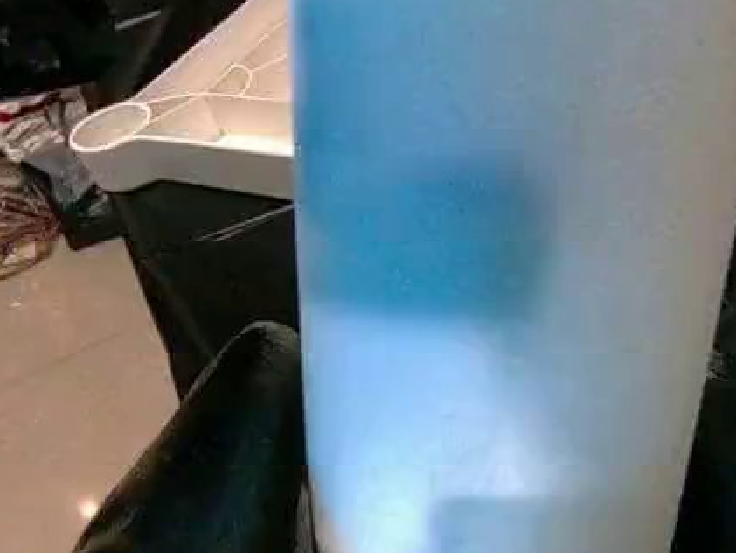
Q1. Give an estimate of the distance between the surface at (x=605, y=378) and the surface at (x=703, y=119). I need it in inches. Reply in plain English.
A1. Taking depth into account, the surface at (x=605, y=378) and the surface at (x=703, y=119) are 1 inch apart.

Q2. Please determine how far apart the surface at (x=399, y=517) and the surface at (x=172, y=462) are. I need it in inches. Reply in plain English.
A2. The Euclidean distance from the surface at (x=399, y=517) to the surface at (x=172, y=462) measures 1 inch.

Q3. At what distance from the camera does the surface at (x=399, y=517) appear (inches)? Reply in plain English.
A3. The surface at (x=399, y=517) is at a depth of 3 inches.

